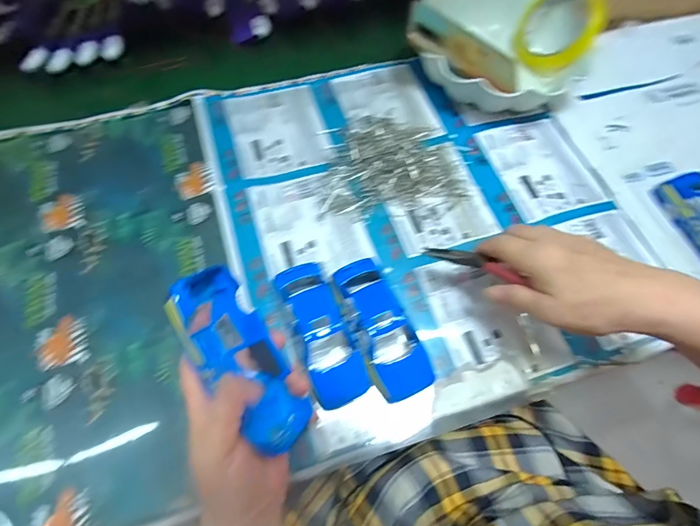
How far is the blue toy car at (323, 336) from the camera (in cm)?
32.9
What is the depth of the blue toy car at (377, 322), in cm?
33.4
